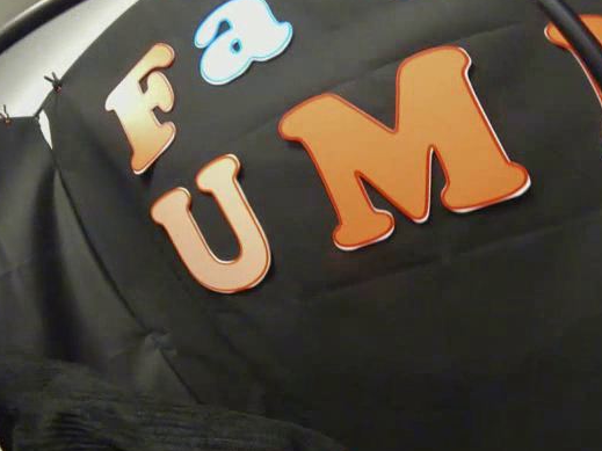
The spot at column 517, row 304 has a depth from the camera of 0.585m.
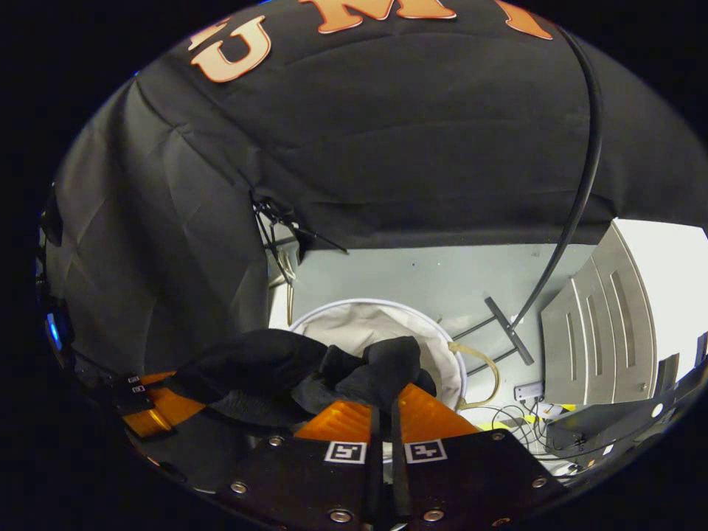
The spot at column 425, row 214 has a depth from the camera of 0.930m.
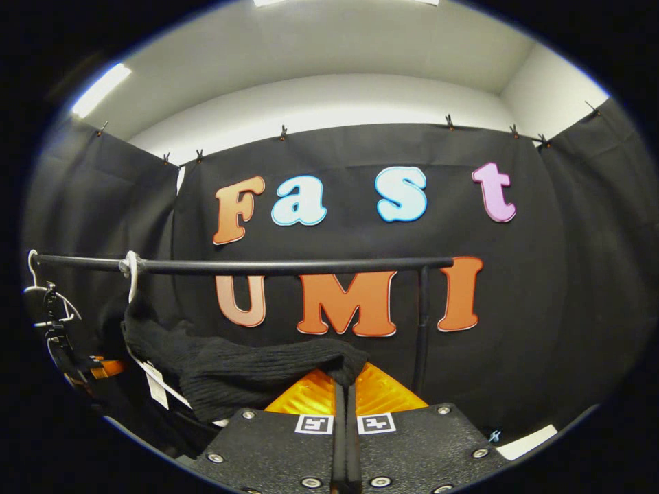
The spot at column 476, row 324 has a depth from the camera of 0.662m.
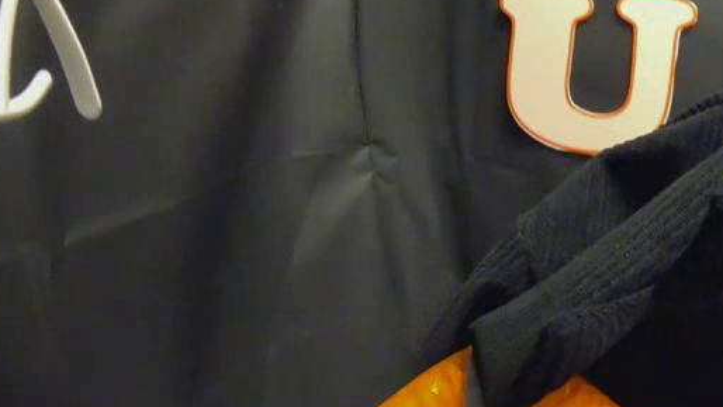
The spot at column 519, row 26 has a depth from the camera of 0.752m.
